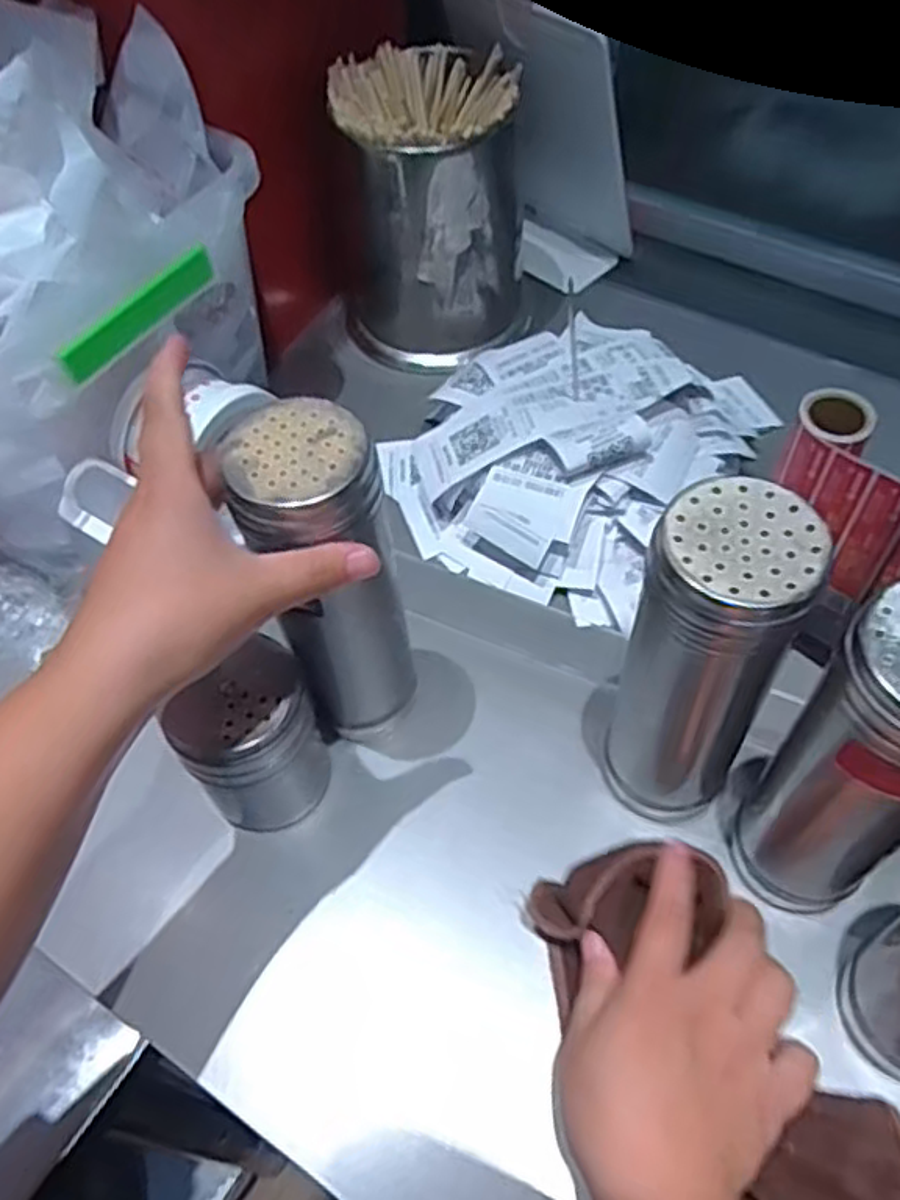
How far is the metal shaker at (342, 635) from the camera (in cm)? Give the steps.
Opposite edges: (262, 407), (399, 714)
Physical size ≈ 16.1 cm
Apparent size = √((399 − 262)² + (714 − 407)²) = 336 px
Focal length ≈ 890 px
Depth = focal length × physical size ÷ apparent size = 890 × 16.1 ÷ 336 = 42.6 cm
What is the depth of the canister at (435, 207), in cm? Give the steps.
Opposite edges: (424, 46), (422, 370)
Physical size ≈ 23.1 cm
Apparent size = √((424 − 422)² + (370 − 46)²) = 324 px
Depth = focal length × physical size ÷ apparent size = 890 × 23.1 ÷ 324 = 63.5 cm
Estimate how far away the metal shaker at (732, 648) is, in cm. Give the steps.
Opposite edges: (776, 482), (619, 799)
Physical size ≈ 15.9 cm
Apparent size = √((776 − 619)² + (799 − 482)²) = 354 px
Depth = focal length × physical size ÷ apparent size = 890 × 15.9 ÷ 354 = 40.0 cm
